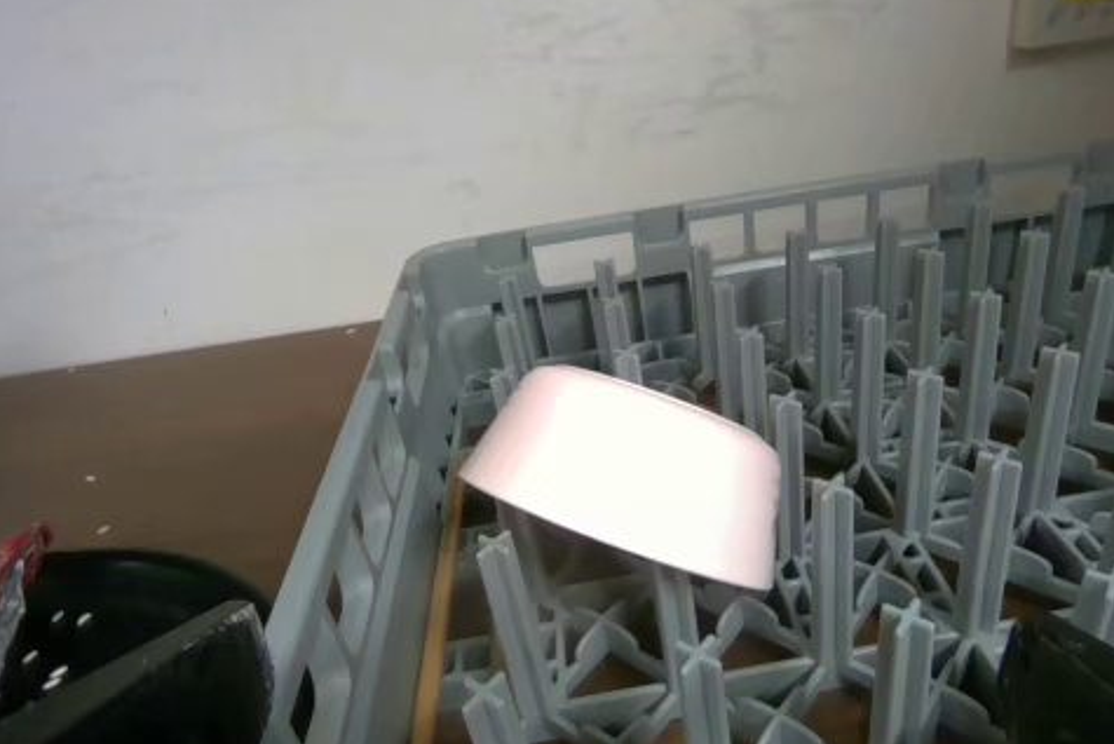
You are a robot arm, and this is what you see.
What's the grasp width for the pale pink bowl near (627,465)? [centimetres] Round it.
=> 5 centimetres.
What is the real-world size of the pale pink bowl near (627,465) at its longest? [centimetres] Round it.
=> 10 centimetres.
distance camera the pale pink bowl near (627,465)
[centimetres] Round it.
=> 23 centimetres.
